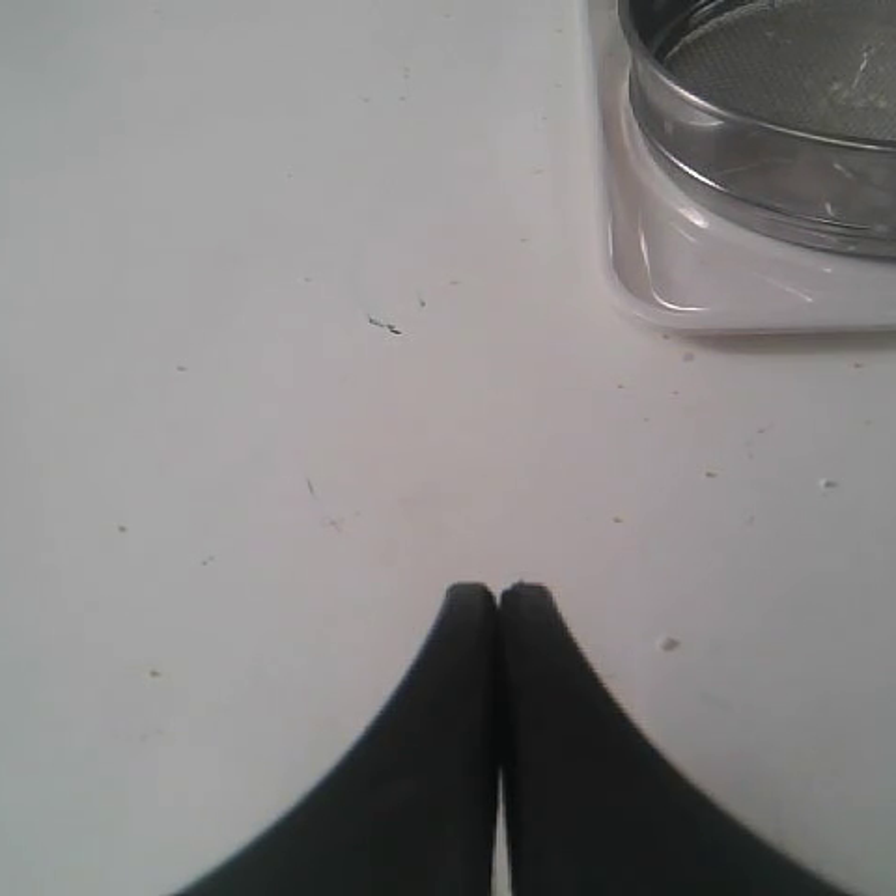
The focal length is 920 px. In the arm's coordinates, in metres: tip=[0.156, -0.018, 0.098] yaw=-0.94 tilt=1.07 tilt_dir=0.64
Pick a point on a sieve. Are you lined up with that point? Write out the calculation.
Sieve: pixel (762, 131)
Going straight down, the gripper lands at: (498, 872)
Gap right in the picture ≈ 0.085 m
Gap up in the picture ≈ 0.204 m
Picture right, in the arm's axes = (cos(yaw), sin(yaw)) = (cos(-0.94), sin(-0.94)) = (0.590, -0.808)
Picture up, in the arm's axes = (-sin(yaw), cos(yaw)) = (0.808, 0.590)
Move = gap right × picture right + gap up × picture up = 0.085 × (0.590, -0.808) + 0.204 × (0.808, 0.590) = (0.215, 0.052) m
Goal = tip + move = (0.156, -0.018) + (0.215, 0.052) = (0.371, 0.034) m
Length of the move = √(0.215² + 0.052²) = 0.221 m
Lined up (within 0.02 m)? 0.221 ≥ 0.02, so no
